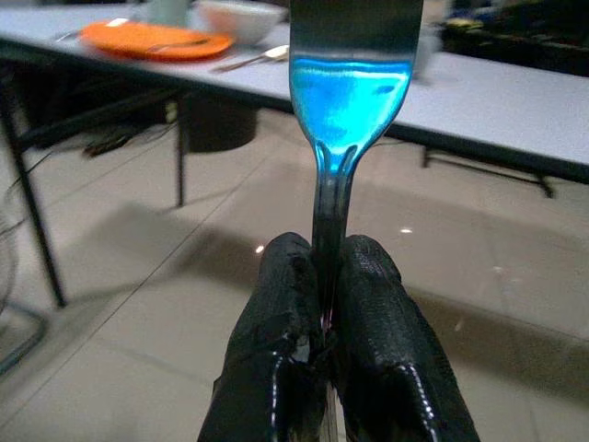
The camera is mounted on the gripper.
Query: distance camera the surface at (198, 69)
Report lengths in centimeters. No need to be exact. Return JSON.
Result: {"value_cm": 51}
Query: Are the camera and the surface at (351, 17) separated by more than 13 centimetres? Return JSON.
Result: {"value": false}
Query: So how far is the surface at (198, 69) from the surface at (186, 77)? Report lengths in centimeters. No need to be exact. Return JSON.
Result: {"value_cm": 4}
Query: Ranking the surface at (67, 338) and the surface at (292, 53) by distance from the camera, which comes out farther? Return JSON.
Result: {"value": "surface at (67, 338)"}
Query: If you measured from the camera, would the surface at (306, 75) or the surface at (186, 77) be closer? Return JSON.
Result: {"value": "surface at (306, 75)"}
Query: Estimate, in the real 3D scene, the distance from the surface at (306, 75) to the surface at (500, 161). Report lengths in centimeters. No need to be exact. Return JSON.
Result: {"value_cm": 39}
